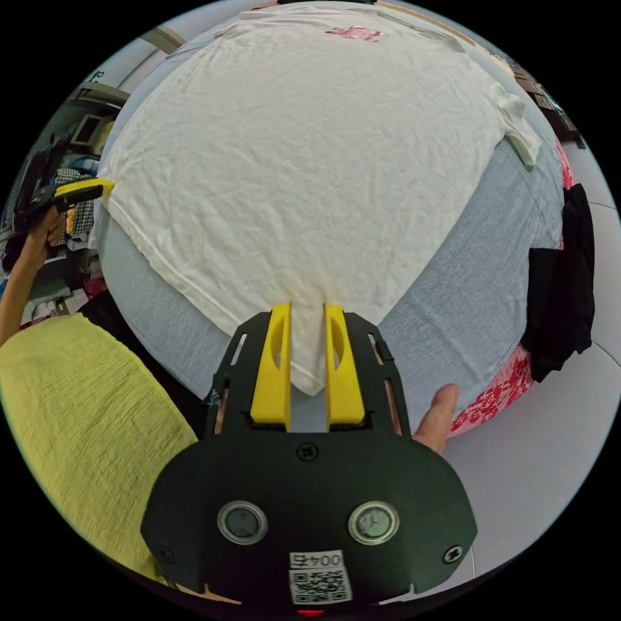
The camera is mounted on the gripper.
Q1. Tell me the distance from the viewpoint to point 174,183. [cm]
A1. around 18.3 cm

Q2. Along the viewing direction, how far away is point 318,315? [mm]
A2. around 233 mm

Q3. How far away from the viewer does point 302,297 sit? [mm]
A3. around 228 mm

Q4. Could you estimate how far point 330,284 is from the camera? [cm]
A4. around 22.0 cm

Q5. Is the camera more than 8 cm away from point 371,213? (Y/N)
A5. Y

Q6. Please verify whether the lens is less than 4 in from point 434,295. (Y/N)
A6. N

